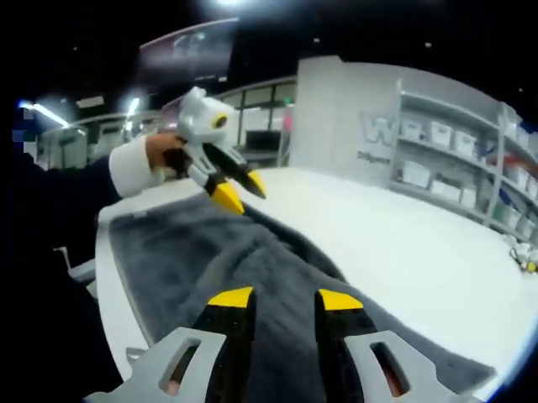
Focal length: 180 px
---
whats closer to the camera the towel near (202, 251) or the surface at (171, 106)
The towel near (202, 251).
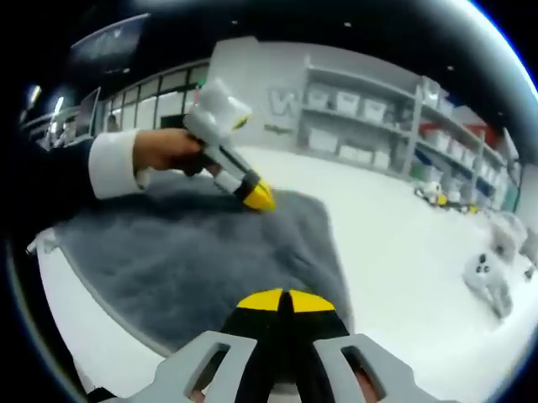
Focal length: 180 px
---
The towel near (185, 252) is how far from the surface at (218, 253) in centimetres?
~3.4 centimetres.
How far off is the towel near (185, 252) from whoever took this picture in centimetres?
~15.0 centimetres.
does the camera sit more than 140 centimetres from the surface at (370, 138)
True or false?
True.
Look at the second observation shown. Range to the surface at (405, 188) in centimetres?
~72.1 centimetres.
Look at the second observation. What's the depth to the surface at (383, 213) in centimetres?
~34.9 centimetres.
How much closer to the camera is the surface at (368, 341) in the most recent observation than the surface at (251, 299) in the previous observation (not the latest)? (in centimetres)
5.0 centimetres.
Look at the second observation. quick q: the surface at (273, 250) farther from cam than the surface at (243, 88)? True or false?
False.
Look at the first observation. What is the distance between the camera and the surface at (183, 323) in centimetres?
~13.0 centimetres.
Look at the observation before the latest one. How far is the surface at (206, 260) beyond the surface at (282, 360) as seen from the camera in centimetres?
~12.2 centimetres.
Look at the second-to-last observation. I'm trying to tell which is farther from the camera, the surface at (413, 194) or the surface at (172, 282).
The surface at (413, 194).
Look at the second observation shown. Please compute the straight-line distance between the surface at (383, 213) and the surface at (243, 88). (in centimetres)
~285.1 centimetres.
